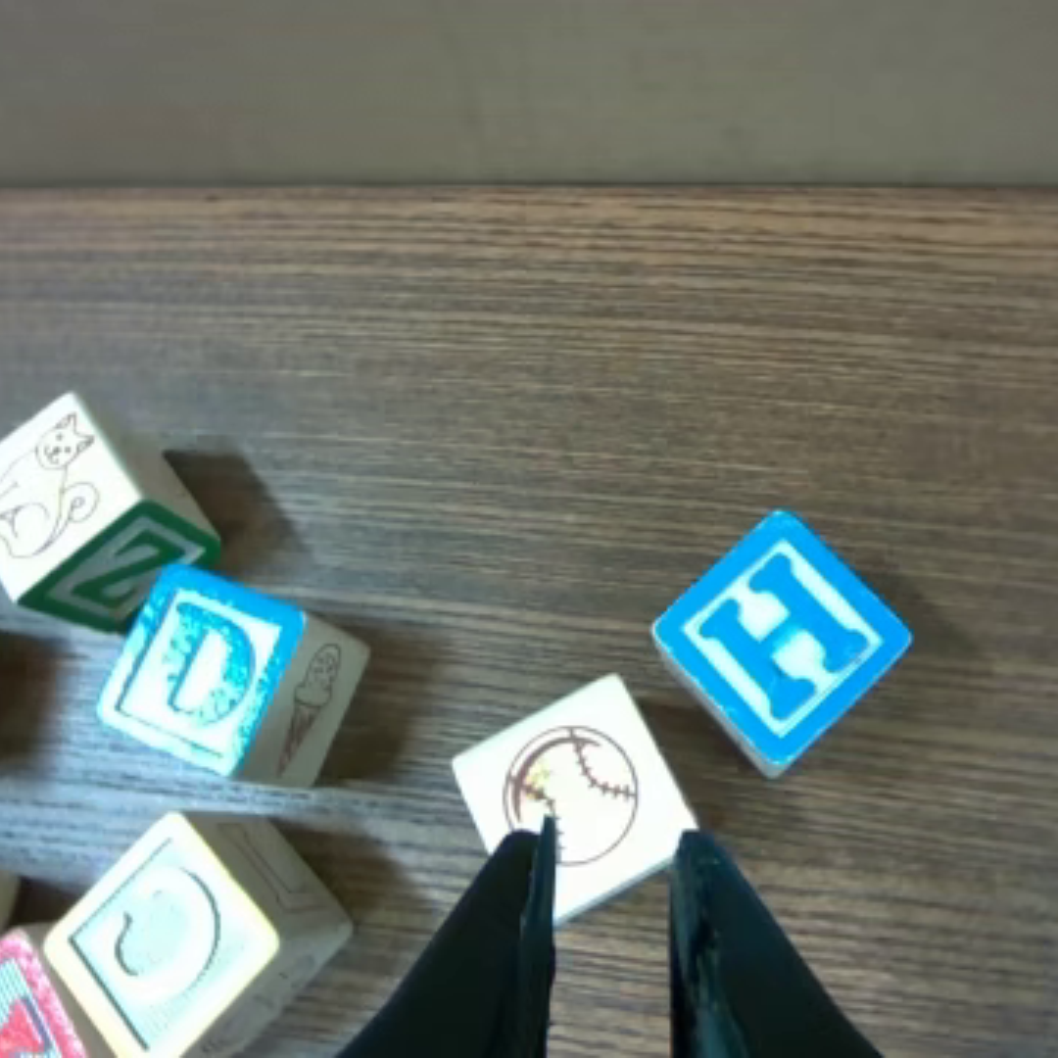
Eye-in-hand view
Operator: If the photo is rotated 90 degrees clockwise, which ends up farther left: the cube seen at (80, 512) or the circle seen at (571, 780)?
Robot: The circle
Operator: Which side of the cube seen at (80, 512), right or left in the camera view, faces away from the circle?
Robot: Left
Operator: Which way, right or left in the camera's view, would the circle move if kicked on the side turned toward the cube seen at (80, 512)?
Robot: Right
